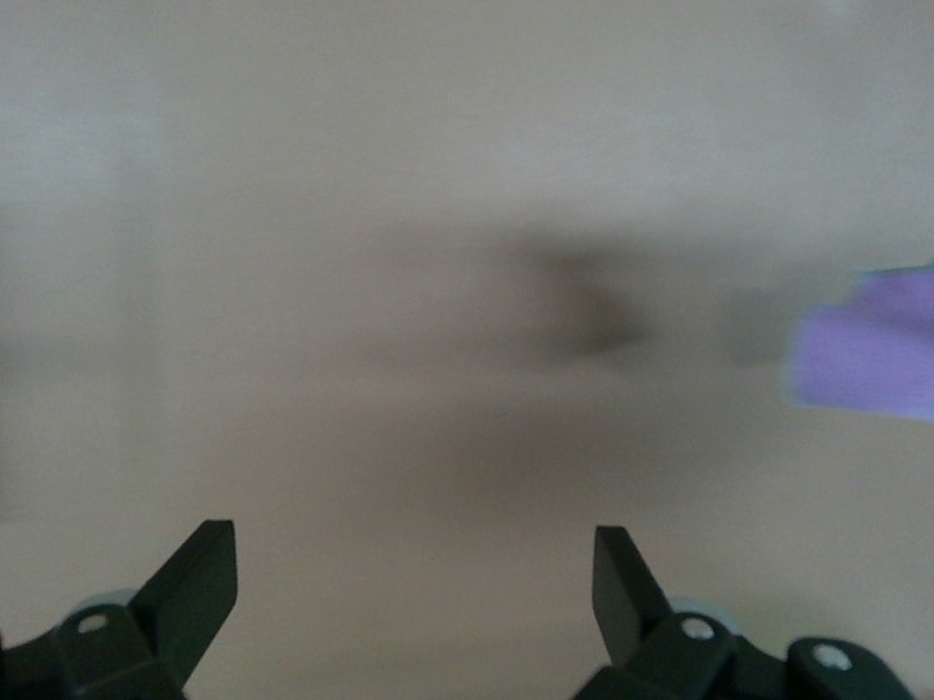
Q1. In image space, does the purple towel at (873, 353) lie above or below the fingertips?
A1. above

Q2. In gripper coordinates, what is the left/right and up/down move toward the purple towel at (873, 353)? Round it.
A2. 25 cm right, 3 cm up

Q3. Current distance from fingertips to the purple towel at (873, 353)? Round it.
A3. 30 cm

